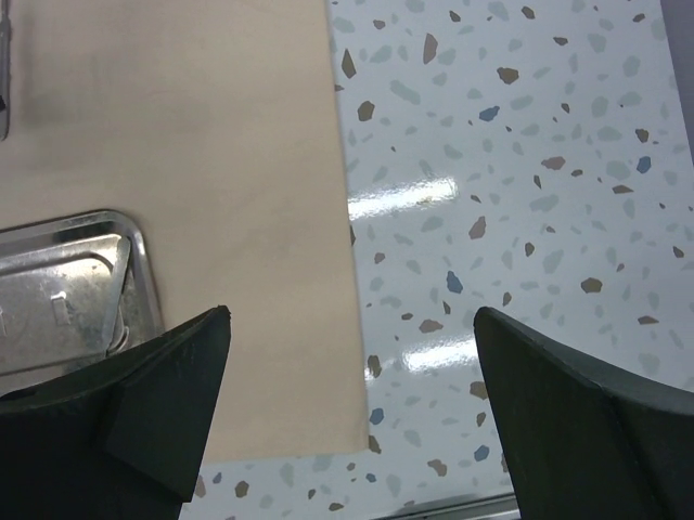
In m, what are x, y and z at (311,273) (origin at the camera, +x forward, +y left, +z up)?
(0.383, 0.039, -0.006)

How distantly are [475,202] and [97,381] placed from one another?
34.8 cm

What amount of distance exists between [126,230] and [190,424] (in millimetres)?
319

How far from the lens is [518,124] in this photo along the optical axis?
0.380 m

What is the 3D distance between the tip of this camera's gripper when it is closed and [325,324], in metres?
0.238

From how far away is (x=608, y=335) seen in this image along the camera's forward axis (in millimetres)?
381

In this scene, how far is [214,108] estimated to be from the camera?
0.380m

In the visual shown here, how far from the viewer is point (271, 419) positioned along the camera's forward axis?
1.262 ft

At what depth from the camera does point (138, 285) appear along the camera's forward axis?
381 mm

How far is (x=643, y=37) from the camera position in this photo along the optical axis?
1.236 feet

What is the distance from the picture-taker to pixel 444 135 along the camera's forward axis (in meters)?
0.381

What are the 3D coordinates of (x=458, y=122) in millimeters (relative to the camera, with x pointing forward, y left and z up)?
(381, -92, 129)

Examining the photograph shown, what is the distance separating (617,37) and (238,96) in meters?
0.344

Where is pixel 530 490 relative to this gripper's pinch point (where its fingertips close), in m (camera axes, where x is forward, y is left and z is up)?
(-0.046, -0.044, -0.037)

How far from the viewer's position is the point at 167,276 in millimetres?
383

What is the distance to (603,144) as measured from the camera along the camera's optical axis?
379mm

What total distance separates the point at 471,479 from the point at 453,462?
23mm

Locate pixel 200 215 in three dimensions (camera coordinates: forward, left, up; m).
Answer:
(0.382, 0.139, 0.046)

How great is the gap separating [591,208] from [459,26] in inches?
7.95

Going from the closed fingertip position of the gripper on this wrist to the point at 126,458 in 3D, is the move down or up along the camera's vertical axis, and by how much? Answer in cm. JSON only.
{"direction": "down", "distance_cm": 2.0}

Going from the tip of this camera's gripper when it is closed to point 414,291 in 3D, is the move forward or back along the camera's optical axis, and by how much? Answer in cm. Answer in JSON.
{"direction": "forward", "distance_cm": 23.4}

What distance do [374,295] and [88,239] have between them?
262mm
